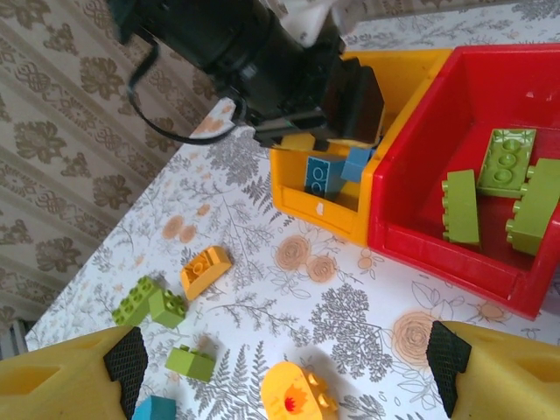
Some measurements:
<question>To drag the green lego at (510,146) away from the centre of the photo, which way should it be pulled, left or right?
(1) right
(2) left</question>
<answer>1</answer>
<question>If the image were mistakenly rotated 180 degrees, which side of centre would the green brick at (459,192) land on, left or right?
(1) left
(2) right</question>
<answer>1</answer>
